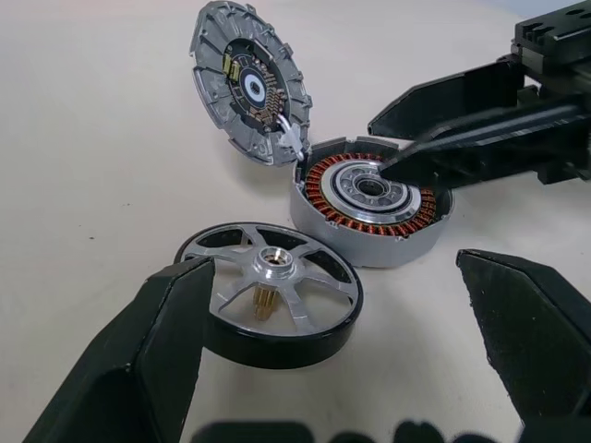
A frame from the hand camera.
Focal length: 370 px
Prompt: Any spoked rotor in view?
Response: Yes

Prompt: The surface at <247, 257> is how far from the camera?
Response: 150mm

Prompt: Please give distance of the surface at <330, 245> from the motor housing located at <369, 211>.
Response: 27mm

